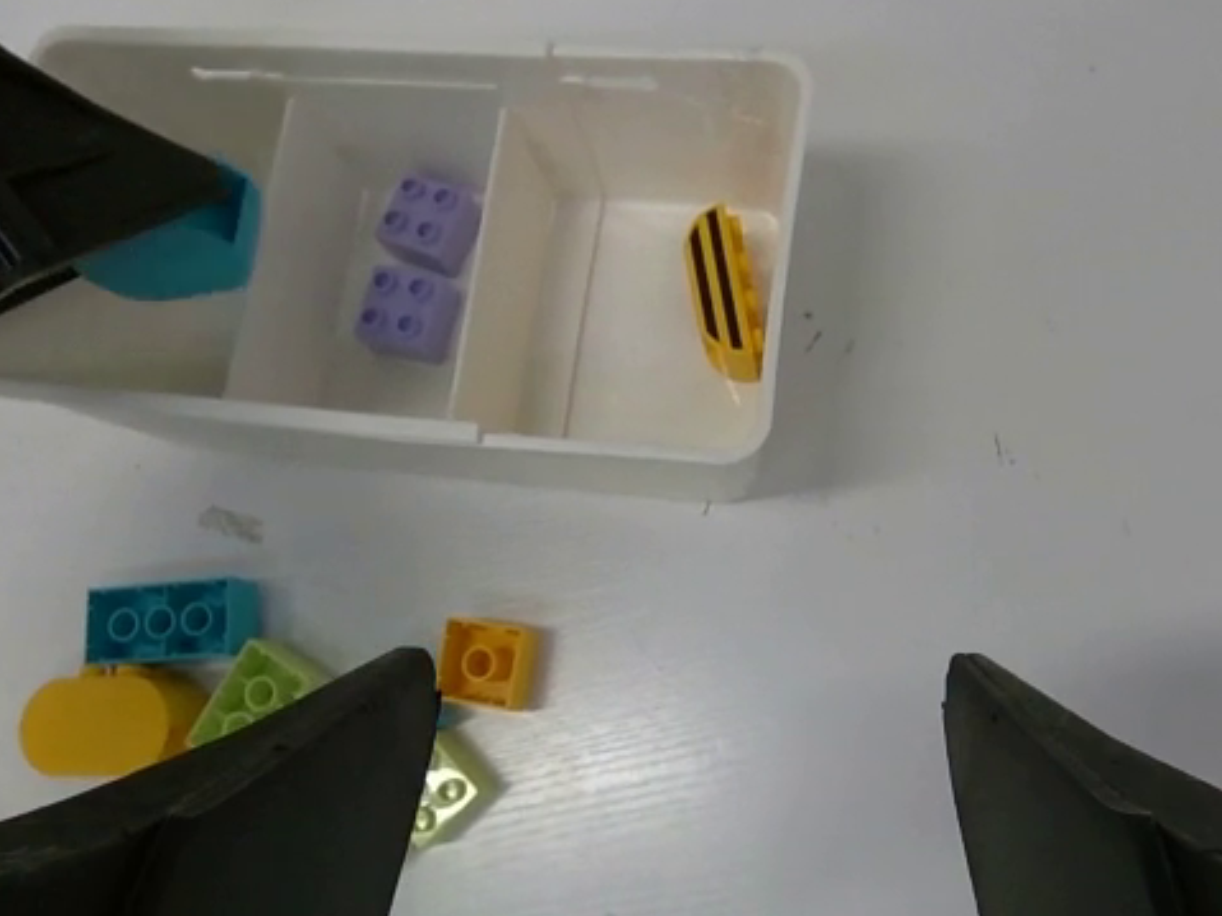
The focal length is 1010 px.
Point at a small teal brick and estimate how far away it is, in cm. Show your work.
Location: (167, 621)
Opposite edges: (88, 629), (258, 615)
Size in pixels = √((258 − 88)² + (629 − 615)²) = 171 px
True size ≈ 6.8 cm
Distance = focal length × true size / size in pixels = 1010 × 6.8 / 171 = 40.2 cm
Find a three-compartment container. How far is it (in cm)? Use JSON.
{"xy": [580, 378], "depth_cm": 41.4}
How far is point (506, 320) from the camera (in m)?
0.395
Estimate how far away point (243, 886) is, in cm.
9.2
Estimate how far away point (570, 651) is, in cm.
39.5
